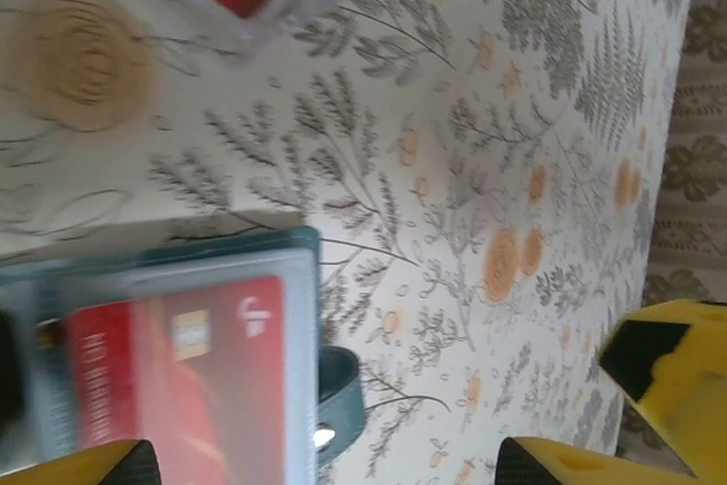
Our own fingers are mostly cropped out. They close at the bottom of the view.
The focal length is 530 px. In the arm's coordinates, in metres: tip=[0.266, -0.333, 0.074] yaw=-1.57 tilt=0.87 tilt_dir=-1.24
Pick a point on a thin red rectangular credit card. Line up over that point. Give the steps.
Thin red rectangular credit card: pixel (180, 370)
Spot straight below the gripper: (191, 396)
Error right in the picture ≈ -0.003 m
Error up in the picture ≈ 0.007 m
Picture right, in the arm's axes = (cos(yaw), sin(yaw)) = (cos(-1.57), sin(-1.57)) = (0.001, -1.000)
Picture up, in the arm's axes = (-sin(yaw), cos(yaw)) = (1.000, 0.001)
Move = error right · picture right + error up · picture up = -0.003 · (0.001, -1.000) + 0.007 · (1.000, 0.001) = (0.007, 0.003) m
New position = tip + move = (0.266, -0.333) + (0.007, 0.003) = (0.273, -0.330) m
Distance to move = √(0.007² + 0.003²) = 0.008 m
Already lined up (within 0.02 m)? 0.008 < 0.02, so yes
